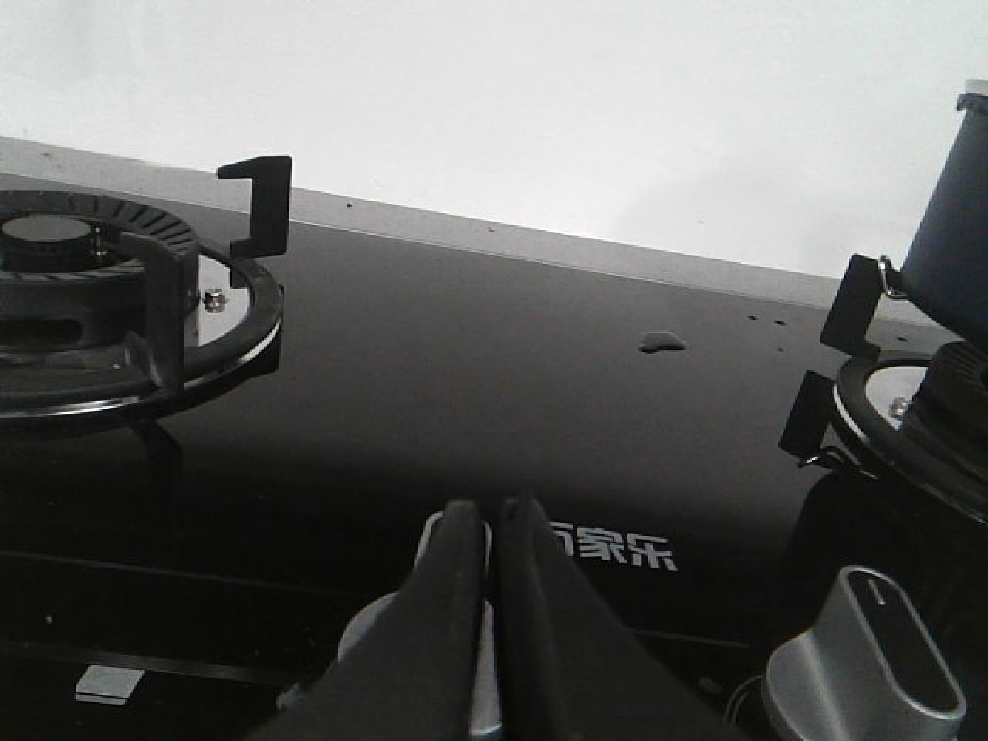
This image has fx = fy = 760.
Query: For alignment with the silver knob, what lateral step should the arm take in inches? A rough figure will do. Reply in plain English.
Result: About 3 inches right, I think.
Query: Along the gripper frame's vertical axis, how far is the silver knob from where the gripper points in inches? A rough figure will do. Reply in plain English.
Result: Approximately 2 inches down.
